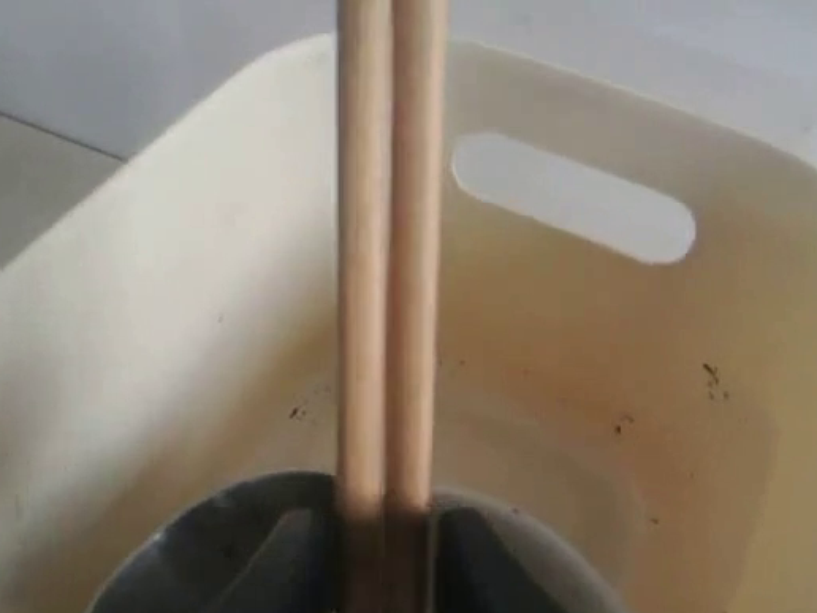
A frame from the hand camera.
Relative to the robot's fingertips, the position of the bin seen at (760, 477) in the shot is higher.
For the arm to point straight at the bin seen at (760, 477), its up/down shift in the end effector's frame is 0.034 m down.
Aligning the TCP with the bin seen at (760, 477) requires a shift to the right.
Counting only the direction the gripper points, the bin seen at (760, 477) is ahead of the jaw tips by 0.086 m.
